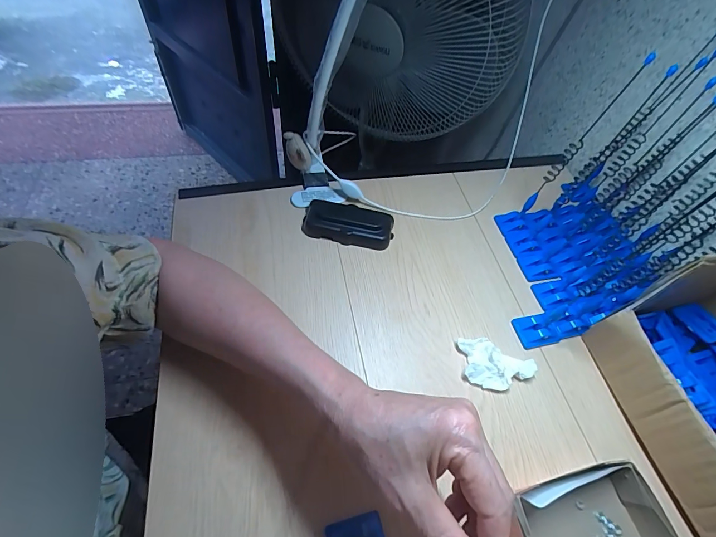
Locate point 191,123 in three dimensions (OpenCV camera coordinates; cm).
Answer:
(-68.0, -59.3, 143.9)

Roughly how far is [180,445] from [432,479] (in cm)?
22.6

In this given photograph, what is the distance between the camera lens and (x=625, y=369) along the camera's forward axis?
0.35 m

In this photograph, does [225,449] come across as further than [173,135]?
No

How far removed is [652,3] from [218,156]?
1.36 metres

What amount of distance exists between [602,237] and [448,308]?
0.730ft

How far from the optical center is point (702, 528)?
0.29 meters

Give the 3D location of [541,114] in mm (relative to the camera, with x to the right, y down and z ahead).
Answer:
(317, -267, 617)

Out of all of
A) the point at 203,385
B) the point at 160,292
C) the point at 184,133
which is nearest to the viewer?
the point at 160,292

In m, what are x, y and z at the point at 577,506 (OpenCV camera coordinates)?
(0.187, 0.203, 0.309)

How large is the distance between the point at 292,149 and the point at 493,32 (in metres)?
0.33

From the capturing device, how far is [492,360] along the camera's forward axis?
0.36 meters

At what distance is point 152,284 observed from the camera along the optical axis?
0.30 meters

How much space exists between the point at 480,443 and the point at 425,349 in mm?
163

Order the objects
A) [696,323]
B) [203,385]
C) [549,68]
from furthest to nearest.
[549,68], [696,323], [203,385]

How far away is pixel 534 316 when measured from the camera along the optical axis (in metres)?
0.40

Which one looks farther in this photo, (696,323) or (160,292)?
(696,323)

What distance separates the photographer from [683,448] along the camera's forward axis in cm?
30.4

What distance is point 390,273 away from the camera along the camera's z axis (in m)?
0.42

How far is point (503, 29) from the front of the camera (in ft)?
1.63

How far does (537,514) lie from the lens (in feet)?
0.99

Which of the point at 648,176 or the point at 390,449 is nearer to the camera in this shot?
the point at 390,449

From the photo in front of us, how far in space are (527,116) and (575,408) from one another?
0.52m
